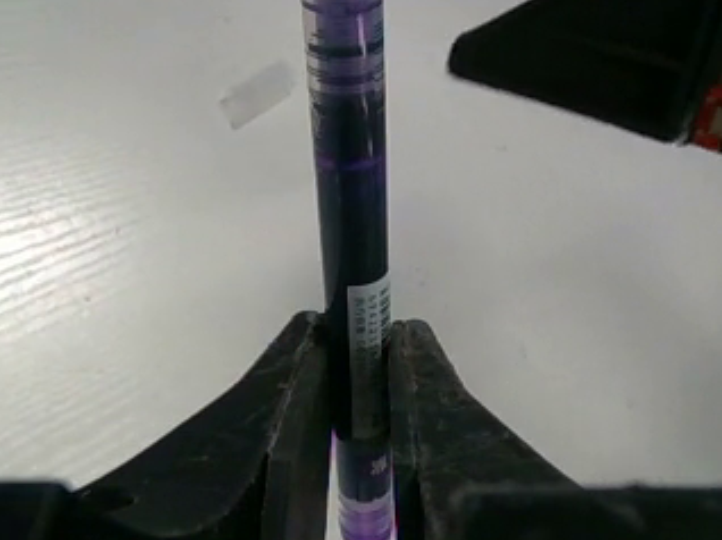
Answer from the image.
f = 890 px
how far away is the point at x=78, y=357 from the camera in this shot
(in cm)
About 30.4 cm.

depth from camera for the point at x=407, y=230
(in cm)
About 42.7 cm.

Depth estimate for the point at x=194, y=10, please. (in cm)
About 40.3 cm.

